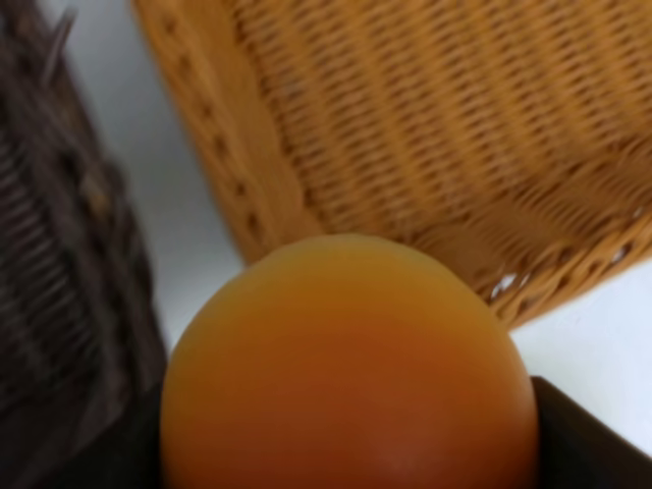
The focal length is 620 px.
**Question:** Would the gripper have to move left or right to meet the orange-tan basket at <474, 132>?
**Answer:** right

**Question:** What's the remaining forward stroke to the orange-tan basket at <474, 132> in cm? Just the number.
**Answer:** 14.2

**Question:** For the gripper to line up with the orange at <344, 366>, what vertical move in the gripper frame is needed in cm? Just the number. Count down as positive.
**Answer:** -2.8

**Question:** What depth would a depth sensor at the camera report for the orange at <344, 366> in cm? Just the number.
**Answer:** 8.5

